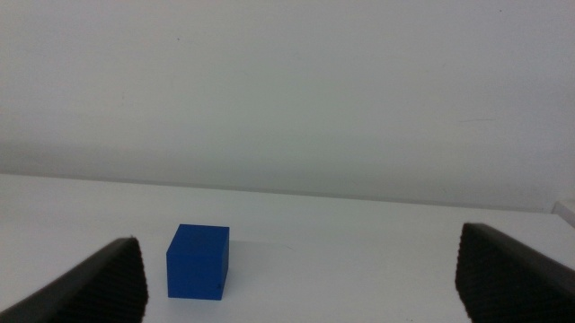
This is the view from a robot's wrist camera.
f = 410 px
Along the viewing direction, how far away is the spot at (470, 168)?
0.654 m

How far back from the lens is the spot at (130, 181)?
0.661 m

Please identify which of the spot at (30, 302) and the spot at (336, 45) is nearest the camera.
the spot at (30, 302)

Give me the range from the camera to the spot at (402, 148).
0.641 m

